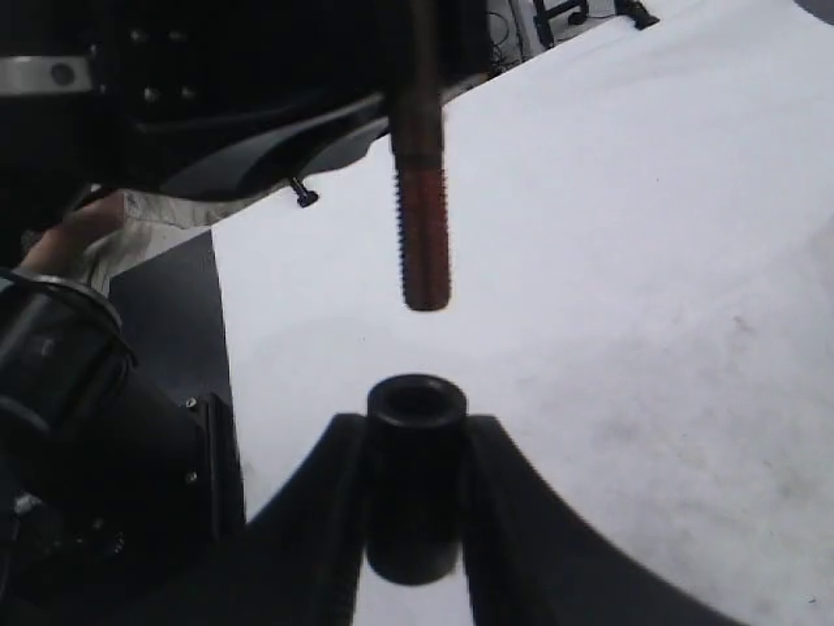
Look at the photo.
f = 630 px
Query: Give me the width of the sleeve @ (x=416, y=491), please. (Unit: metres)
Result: 0.015 metres
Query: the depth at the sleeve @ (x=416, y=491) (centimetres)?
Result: 10.6 centimetres
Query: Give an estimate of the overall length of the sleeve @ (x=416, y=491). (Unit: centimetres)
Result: 3.7 centimetres
